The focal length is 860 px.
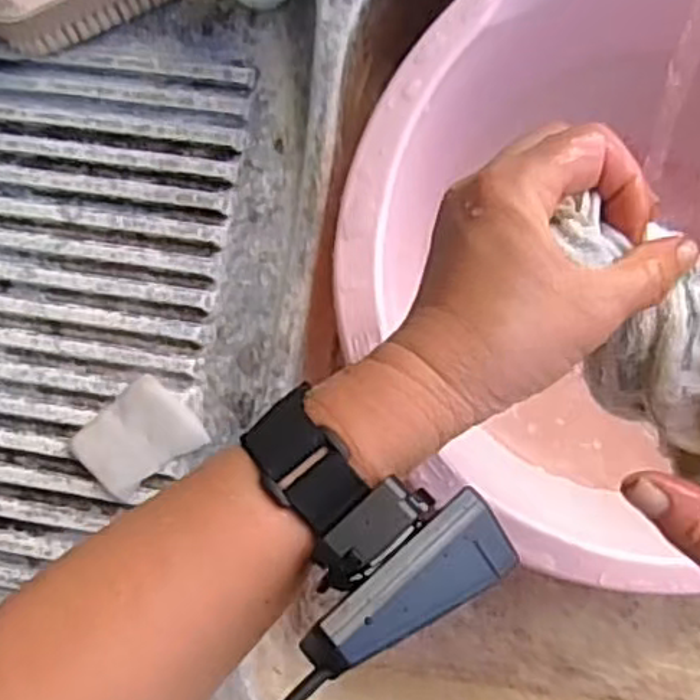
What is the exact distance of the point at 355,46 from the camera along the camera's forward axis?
1.593 feet

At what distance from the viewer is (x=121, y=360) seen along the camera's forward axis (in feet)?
1.553

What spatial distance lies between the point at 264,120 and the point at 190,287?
0.341ft

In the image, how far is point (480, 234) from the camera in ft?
0.930

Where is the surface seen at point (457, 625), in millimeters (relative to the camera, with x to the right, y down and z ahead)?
(72, 187, 563)

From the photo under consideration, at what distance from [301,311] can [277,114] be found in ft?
0.382

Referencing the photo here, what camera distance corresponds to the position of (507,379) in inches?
10.95

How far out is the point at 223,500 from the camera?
26.2cm

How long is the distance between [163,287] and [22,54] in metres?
0.165

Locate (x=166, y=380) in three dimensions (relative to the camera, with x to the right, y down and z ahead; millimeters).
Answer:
(-102, 19, 469)

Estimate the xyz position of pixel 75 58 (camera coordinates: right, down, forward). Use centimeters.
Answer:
(-16.1, -16.8, 50.9)

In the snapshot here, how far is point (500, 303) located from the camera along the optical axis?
0.276 metres

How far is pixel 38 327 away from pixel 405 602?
31.6 centimetres

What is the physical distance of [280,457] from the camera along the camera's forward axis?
264mm

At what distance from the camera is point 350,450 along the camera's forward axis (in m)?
0.266

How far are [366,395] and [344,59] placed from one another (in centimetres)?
25.9

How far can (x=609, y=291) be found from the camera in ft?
0.934
